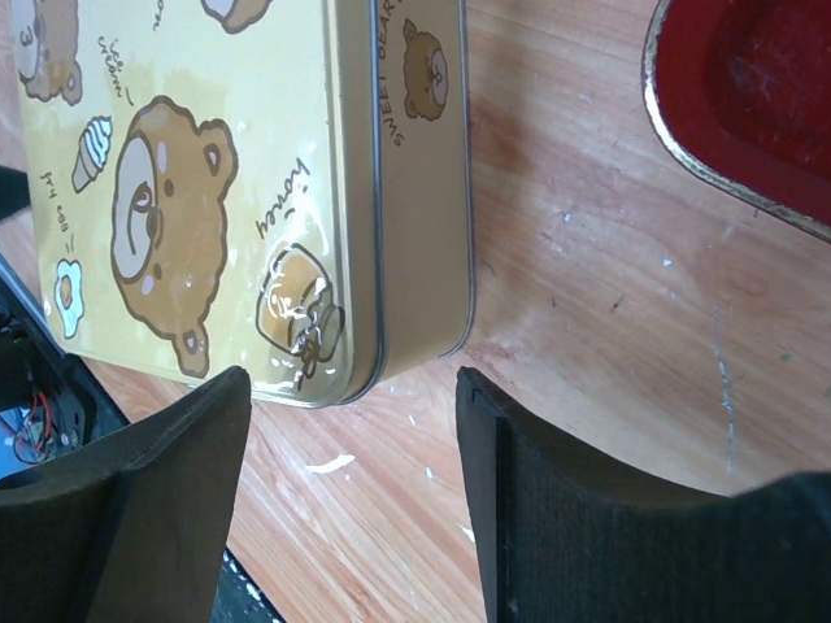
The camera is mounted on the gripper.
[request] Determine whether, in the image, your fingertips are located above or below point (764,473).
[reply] Above
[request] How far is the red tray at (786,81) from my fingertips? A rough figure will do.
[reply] 5in
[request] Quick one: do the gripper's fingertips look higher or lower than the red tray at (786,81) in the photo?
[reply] Lower
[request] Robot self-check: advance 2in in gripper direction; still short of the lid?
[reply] Yes
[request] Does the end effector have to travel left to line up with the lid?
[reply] Yes
